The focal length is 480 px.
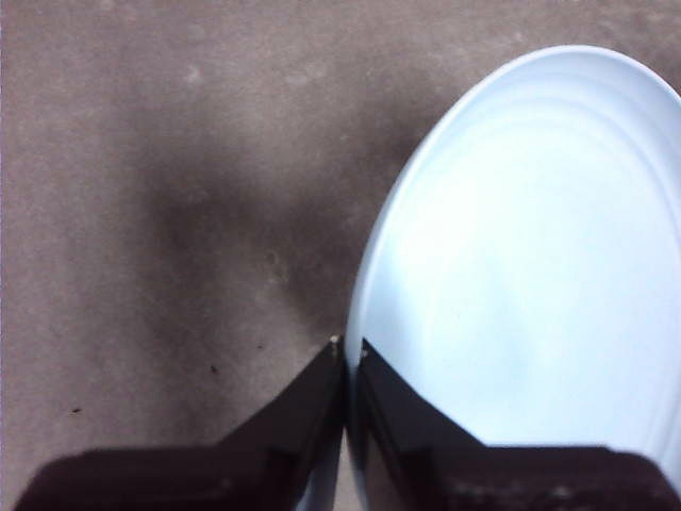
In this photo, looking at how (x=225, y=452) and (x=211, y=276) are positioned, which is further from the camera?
(x=211, y=276)

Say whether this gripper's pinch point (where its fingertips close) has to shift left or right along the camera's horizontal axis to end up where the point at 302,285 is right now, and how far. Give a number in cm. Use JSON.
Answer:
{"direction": "left", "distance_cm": 2.9}

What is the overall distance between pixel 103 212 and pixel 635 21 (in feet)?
1.491

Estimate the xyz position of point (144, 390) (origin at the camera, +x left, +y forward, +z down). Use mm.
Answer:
(114, 272, 75)

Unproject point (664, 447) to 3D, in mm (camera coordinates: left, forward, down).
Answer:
(-129, 197, 78)

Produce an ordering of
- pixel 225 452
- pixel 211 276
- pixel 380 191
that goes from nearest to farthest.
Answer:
pixel 225 452
pixel 211 276
pixel 380 191

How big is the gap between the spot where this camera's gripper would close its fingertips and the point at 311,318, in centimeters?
16.5

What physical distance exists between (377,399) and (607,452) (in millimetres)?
46

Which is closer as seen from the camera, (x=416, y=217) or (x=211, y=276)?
(x=416, y=217)

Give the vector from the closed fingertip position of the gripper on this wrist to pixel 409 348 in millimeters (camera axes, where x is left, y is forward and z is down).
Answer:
(-19, 18, 2)

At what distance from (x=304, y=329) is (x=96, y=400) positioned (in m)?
0.120

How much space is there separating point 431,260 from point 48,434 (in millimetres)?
233

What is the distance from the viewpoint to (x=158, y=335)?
28.2cm

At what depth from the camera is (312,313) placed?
29.6cm

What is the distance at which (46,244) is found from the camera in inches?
11.33

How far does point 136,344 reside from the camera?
0.279 m

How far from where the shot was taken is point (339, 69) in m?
0.358

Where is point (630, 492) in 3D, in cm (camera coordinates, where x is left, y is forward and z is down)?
(-3.0, 5.2, 2.5)

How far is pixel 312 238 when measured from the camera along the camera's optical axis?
0.311 metres

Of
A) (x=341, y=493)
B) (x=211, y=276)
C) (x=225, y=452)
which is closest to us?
(x=225, y=452)

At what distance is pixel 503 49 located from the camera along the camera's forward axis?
0.388 m

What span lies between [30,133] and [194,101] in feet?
0.337

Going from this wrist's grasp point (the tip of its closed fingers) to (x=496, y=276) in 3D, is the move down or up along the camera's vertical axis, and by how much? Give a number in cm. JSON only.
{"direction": "up", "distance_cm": 2.0}

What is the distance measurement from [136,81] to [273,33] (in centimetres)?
10.4

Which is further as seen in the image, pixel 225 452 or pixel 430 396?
pixel 430 396

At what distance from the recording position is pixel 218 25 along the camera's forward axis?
354mm

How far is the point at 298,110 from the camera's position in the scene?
34.1 cm
